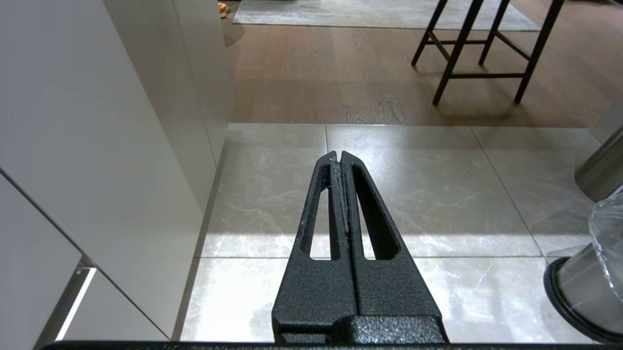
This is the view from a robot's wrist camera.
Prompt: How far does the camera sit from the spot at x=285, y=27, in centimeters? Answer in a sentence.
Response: From where the picture was taken, the spot at x=285, y=27 is about 208.4 centimeters away.

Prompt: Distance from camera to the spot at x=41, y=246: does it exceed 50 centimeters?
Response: no

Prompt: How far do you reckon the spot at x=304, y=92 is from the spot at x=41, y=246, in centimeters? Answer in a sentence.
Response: The direct distance between the spot at x=304, y=92 and the spot at x=41, y=246 works out to 133.1 centimeters.

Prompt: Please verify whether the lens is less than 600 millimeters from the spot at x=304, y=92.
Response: no

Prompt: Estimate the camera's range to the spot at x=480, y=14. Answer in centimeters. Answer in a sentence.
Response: Relative to the camera, the spot at x=480, y=14 sits at a depth of 235.8 centimeters.

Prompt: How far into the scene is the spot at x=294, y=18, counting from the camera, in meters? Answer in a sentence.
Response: Along the camera's viewing axis, the spot at x=294, y=18 is 2.194 meters out.

